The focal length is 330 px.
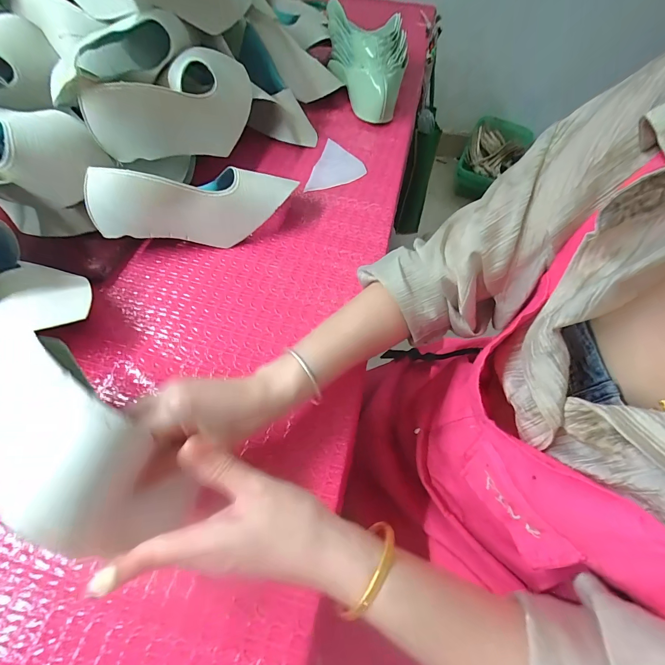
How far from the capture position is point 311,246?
45.4 cm

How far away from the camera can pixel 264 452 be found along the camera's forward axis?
0.309 m

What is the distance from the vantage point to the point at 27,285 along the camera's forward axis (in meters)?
0.344

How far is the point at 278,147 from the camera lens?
1.835ft

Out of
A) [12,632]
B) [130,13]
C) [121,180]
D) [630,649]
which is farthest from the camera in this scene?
[130,13]

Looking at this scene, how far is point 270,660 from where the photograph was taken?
0.242m

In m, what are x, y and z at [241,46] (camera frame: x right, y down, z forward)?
(-0.132, -0.418, 0.486)

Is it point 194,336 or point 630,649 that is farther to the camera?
point 194,336

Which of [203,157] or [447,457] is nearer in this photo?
[447,457]

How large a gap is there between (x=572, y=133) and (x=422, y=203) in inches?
43.36

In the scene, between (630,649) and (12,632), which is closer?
(630,649)

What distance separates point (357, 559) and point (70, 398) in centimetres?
18.5

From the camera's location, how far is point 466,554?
36.2 cm

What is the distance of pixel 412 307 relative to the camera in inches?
12.33

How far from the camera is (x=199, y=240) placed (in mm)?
436

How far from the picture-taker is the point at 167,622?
25.2cm

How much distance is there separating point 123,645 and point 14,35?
69.9cm

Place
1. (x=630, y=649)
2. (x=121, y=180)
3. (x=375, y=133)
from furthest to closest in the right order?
(x=375, y=133) > (x=121, y=180) > (x=630, y=649)

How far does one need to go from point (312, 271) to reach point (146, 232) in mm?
209

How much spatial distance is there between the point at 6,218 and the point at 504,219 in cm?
58.4

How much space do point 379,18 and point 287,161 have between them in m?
0.570

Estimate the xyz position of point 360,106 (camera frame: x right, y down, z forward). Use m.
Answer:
(0.050, -0.406, 0.595)

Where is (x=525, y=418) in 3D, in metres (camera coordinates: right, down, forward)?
(0.138, 0.061, 0.238)
